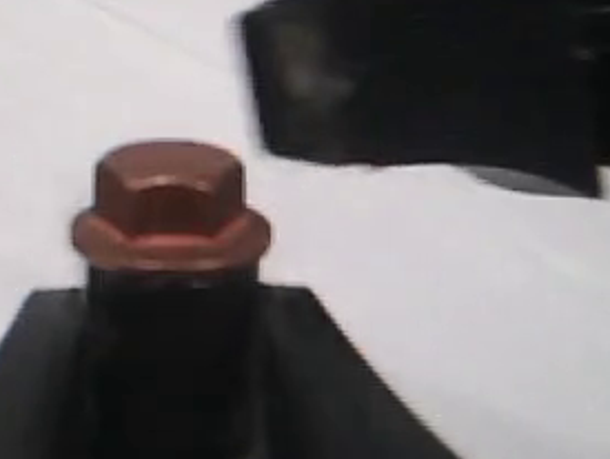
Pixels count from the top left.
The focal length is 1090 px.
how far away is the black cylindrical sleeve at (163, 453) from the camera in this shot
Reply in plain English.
I'd say 10.7 centimetres.
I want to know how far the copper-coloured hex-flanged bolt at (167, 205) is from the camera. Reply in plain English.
About 10.4 centimetres from the camera.
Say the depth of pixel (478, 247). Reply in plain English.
67.8 centimetres from the camera.
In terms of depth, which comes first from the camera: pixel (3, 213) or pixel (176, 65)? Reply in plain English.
Pixel (3, 213) is in front.
